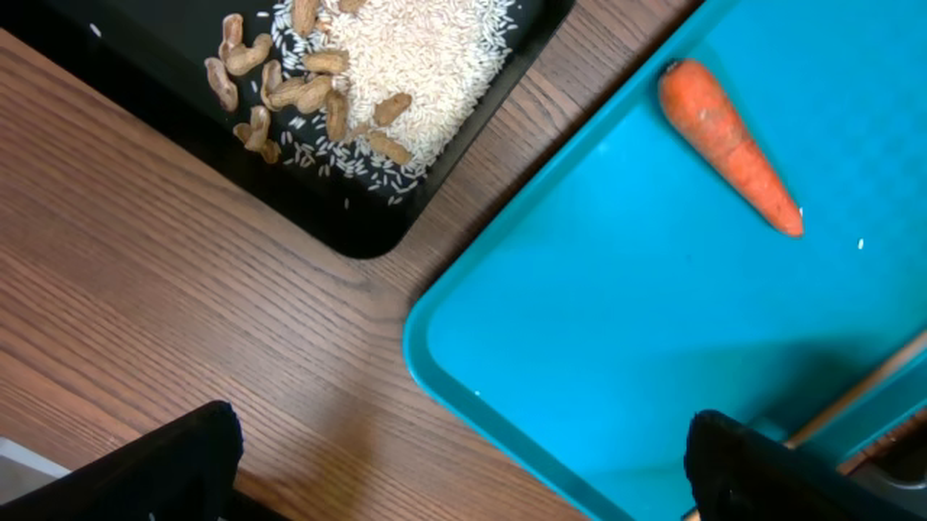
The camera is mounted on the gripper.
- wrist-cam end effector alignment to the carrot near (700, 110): 12.1 centimeters to the right, 3.6 centimeters up
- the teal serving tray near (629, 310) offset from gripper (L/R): 10.7 centimeters to the right
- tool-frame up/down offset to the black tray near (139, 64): 5.7 centimeters up
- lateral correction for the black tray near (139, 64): left
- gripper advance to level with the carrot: 17.9 centimeters
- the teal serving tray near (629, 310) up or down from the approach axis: down
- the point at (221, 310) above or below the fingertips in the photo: above
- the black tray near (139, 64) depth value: 25.5 centimeters
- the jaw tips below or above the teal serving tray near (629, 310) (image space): below
